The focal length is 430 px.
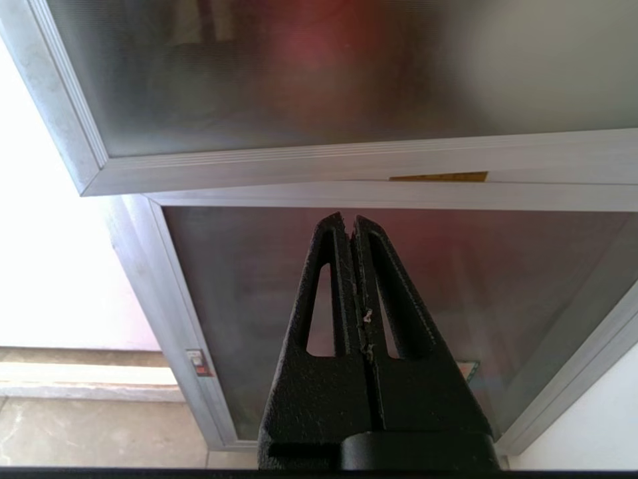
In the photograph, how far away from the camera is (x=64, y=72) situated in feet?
1.123

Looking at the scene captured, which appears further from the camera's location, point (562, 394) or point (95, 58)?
point (562, 394)

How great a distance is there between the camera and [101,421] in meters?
1.143

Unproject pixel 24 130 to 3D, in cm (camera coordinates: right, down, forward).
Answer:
(-44.1, -16.2, 63.2)

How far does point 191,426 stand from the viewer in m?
1.140

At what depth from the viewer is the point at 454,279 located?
0.510m

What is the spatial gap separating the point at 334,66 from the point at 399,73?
0.052 m

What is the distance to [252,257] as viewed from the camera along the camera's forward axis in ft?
1.619

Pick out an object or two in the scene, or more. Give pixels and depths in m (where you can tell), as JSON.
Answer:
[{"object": "door", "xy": [349, 66], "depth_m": 0.338}, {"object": "shorter dark glass panel", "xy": [482, 279]}]

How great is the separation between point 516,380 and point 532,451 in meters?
0.310

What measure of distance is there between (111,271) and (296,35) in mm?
711

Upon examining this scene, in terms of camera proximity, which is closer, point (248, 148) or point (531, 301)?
point (248, 148)

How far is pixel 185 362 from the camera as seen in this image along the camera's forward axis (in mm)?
671

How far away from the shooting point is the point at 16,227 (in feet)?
2.542

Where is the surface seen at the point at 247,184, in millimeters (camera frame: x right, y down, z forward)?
(-70, -54, 419)

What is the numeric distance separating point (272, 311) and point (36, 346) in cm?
85.1

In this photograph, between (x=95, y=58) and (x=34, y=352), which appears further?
(x=34, y=352)

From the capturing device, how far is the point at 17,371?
1106mm
